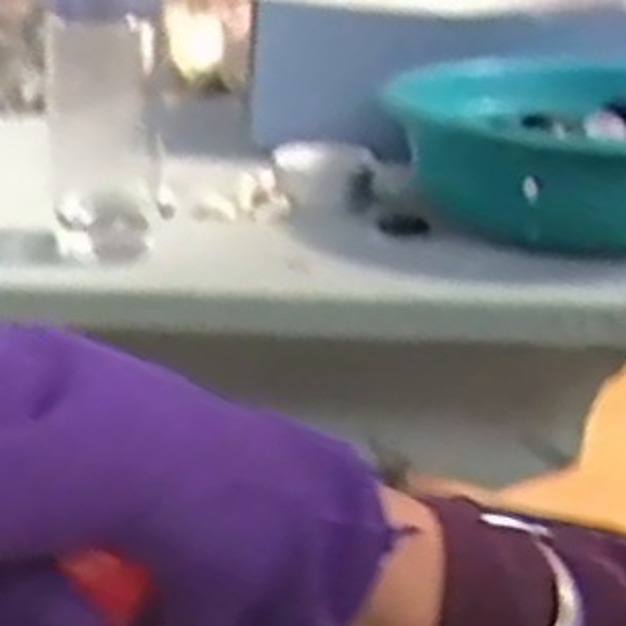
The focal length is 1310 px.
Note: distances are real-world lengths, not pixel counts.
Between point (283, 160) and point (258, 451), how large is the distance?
619mm

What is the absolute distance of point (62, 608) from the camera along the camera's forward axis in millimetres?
264

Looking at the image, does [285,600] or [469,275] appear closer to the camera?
[285,600]

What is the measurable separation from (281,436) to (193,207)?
0.590 meters

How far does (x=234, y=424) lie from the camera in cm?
30.4

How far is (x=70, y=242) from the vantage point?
79.8cm

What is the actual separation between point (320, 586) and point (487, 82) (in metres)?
0.704

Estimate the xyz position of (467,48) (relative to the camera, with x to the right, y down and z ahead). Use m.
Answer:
(0.111, -0.192, 0.986)

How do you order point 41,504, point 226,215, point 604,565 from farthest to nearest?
point 226,215 > point 604,565 > point 41,504

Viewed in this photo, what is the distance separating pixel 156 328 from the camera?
753 mm

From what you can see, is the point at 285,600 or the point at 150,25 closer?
the point at 285,600

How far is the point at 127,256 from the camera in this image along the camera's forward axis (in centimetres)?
79.4

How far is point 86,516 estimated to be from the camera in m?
0.265

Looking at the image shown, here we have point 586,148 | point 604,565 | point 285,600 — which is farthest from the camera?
point 586,148

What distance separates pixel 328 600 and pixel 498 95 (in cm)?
69.6

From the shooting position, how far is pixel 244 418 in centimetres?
30.7

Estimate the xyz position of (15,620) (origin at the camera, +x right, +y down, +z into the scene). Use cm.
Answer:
(-6.0, 6.2, 25.7)

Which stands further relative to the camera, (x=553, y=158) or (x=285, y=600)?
(x=553, y=158)

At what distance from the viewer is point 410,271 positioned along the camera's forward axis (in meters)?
0.792

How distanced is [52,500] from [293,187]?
640 mm

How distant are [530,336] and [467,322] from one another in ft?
0.125

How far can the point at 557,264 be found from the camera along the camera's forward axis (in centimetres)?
80.3

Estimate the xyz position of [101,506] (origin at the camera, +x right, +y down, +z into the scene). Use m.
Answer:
(-0.044, 0.040, 0.268)
